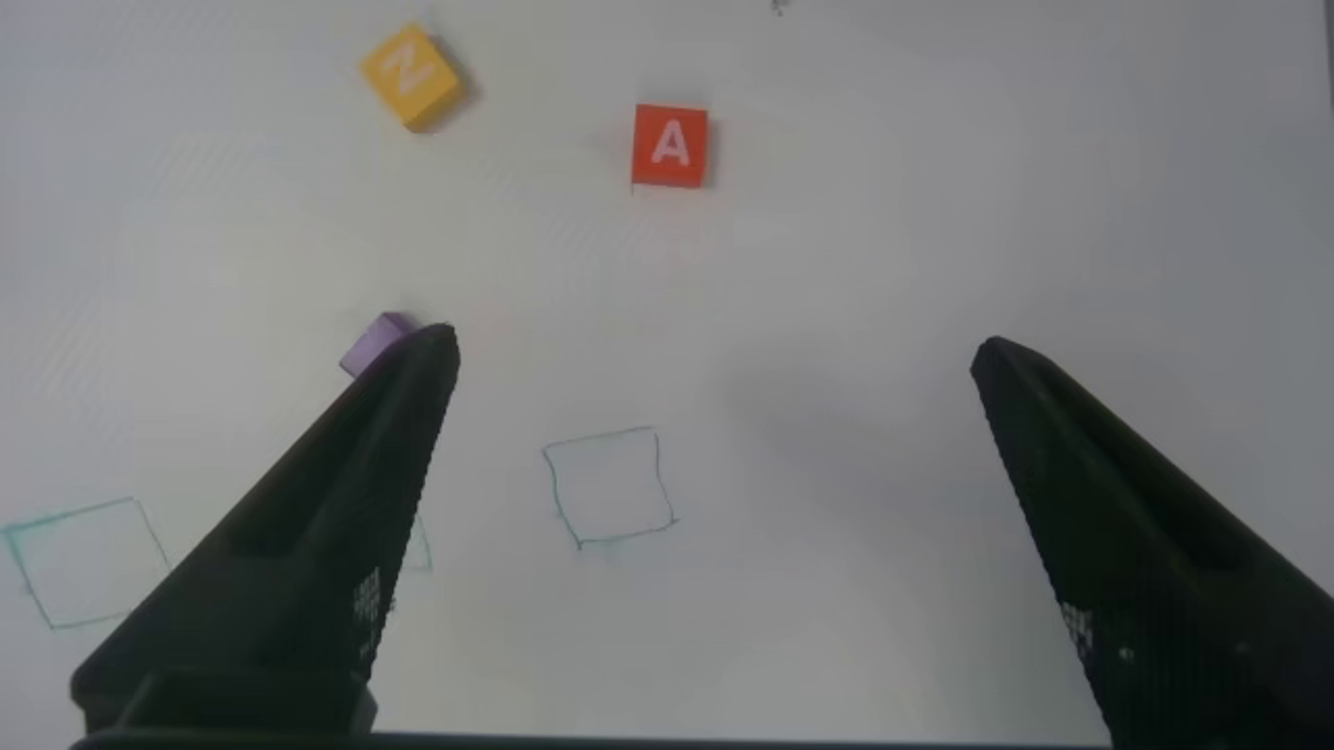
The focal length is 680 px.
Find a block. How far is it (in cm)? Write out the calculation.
Pixel: (413, 80)
Edge pixels: (386, 100), (441, 56)
Size in pixels = sqrt((441 - 386)^2 + (100 - 56)^2) = 70 px
True size ≈ 2.8 cm
Depth = focal length * true size / size in pixels = 680 * 2.8 / 70 = 27.2 cm
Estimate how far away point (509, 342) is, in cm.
29.8
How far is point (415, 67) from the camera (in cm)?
26.9
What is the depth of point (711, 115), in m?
0.295
